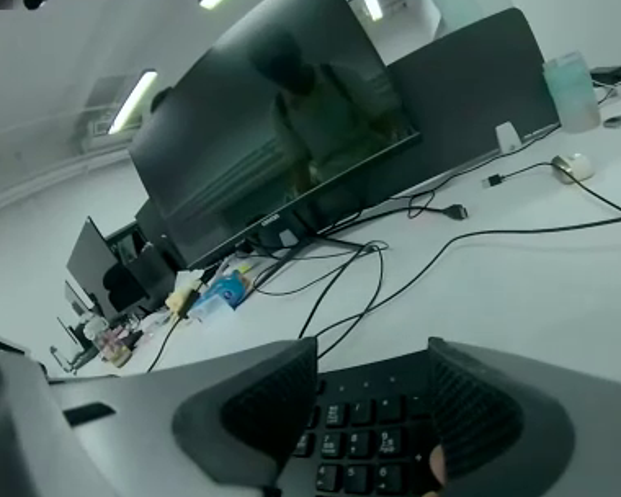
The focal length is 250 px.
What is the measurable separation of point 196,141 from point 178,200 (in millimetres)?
146

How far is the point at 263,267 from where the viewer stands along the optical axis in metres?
0.638

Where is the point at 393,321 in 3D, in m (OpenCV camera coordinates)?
(0.075, 0.070, 0.219)

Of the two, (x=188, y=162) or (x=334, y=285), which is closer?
(x=334, y=285)

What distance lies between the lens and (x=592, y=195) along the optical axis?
0.140 m

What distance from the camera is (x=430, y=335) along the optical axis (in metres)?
0.178

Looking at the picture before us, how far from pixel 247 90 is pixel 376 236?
0.337 m

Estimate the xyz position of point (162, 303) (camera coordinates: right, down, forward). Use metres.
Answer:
(-0.638, 0.239, 1.030)

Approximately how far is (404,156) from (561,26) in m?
1.573

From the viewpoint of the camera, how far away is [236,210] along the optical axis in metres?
0.487

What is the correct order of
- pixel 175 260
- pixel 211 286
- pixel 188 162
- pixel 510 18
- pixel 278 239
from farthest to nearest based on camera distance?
pixel 175 260
pixel 278 239
pixel 211 286
pixel 188 162
pixel 510 18

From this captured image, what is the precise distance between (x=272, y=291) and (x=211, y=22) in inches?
143.15

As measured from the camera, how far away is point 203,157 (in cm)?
47.1

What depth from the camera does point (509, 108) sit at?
0.298 m

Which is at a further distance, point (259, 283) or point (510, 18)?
point (259, 283)

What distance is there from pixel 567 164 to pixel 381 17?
3153mm

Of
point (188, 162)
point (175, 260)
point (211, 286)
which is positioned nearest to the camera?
point (188, 162)

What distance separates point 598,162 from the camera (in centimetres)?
15.5

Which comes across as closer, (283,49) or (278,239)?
(283,49)

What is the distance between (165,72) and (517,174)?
4284mm

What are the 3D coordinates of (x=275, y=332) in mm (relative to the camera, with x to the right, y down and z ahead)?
(-50, 115, 342)

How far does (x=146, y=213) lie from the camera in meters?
1.148

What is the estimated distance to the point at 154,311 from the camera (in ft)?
3.520
